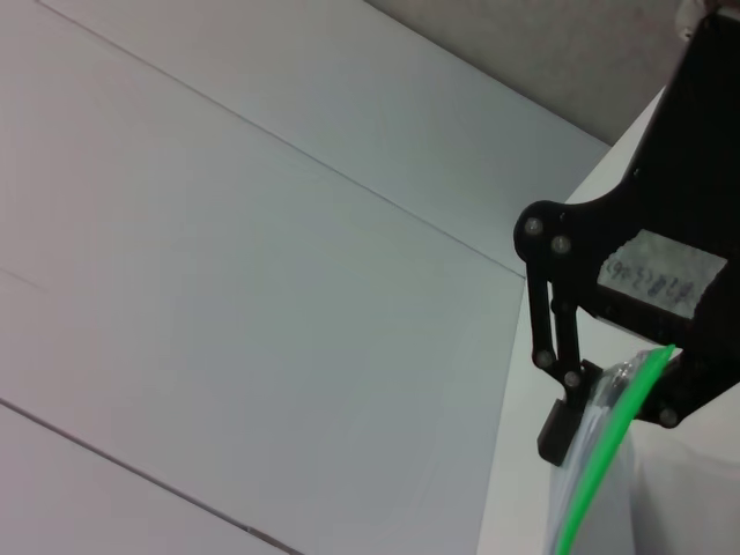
**Question:** Looking at this photo, what's the depth of the surface at [419, 245]? Give it in mm.
**Answer:** 736mm

**Question:** What is the distance between the camera and the surface at [481, 194]? Give it in mm.
**Answer:** 845mm

**Question:** Distance of the surface at [324, 259] relative to the surface at [342, 154]? Give it in mm.
**Answer:** 168mm

